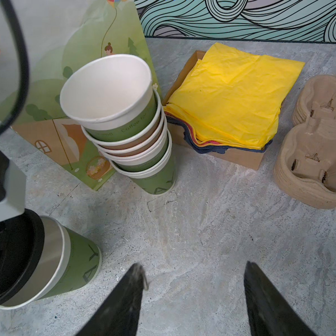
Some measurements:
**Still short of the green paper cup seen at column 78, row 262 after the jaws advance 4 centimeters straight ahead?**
yes

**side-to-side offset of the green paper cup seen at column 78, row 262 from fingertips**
Roughly 0.142 meters to the left.

